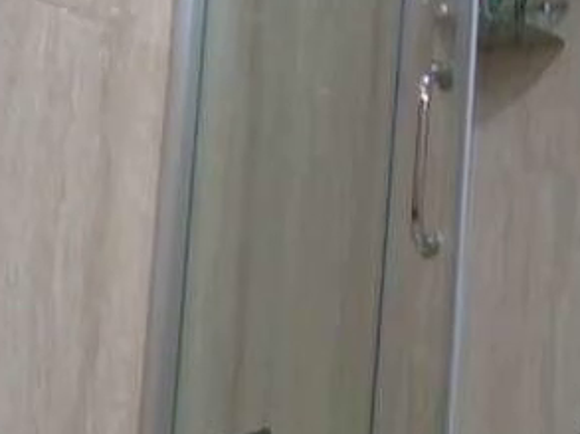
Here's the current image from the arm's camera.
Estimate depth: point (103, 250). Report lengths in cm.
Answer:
Point (103, 250) sits about 87.0 cm away.
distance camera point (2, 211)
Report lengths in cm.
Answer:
That's 79.4 cm.
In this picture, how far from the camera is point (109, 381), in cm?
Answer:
Roughly 88.3 cm from the viewpoint.
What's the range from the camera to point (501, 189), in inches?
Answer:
Point (501, 189) sits about 55.9 in away.
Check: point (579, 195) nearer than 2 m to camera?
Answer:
Yes.
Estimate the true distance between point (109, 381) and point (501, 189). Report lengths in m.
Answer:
Estimated: 0.913 m.
